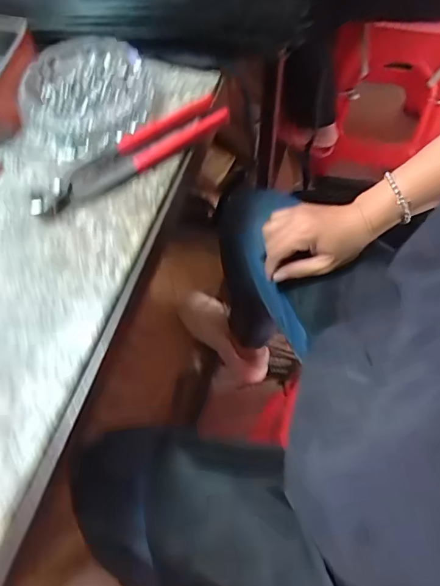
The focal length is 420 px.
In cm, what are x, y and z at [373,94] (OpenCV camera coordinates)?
(54.6, -70.6, 148.5)

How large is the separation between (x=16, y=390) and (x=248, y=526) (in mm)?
217

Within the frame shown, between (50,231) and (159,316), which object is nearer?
(50,231)

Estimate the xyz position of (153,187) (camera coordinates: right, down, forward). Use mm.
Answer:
(-59, -93, 370)

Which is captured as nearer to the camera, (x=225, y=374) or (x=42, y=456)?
(x=42, y=456)

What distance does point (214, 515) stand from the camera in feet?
1.169

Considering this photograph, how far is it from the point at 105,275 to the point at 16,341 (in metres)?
0.080

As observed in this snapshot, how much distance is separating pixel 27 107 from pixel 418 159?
38.6cm

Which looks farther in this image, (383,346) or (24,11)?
(24,11)

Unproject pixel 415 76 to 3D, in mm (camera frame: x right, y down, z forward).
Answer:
(706, -783, 1507)

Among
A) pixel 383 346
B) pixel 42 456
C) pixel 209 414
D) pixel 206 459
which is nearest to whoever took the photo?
pixel 42 456

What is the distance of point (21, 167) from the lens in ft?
1.267

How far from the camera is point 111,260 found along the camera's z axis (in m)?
0.333

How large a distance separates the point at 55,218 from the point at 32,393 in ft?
0.482

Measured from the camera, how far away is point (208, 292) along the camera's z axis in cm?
112.4

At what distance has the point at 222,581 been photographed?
347 mm

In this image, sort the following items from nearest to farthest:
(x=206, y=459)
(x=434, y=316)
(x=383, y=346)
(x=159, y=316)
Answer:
(x=434, y=316)
(x=383, y=346)
(x=206, y=459)
(x=159, y=316)

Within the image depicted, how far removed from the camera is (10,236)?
0.348 m

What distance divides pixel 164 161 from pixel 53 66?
0.162 m

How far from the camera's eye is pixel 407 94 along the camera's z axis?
1565 millimetres

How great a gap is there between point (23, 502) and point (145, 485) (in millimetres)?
138

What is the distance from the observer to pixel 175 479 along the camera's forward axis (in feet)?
1.221

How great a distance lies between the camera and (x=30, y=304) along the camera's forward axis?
1.040 ft
